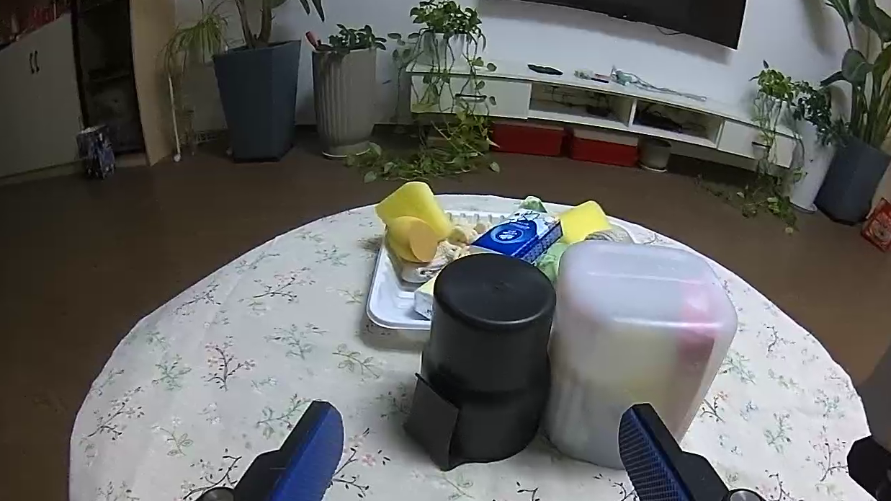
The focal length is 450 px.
Which side of the frosted plastic box at pixel (644, 322) do I nudge, right or left, so it ends up farther from the middle of the image?
Options: left | right

left

In normalised coordinates running from -1 at the left edge to +1 at the right edge, is the frosted plastic box at pixel (644, 322)'s horizontal coordinate positive or negative?
Options: positive | negative

positive

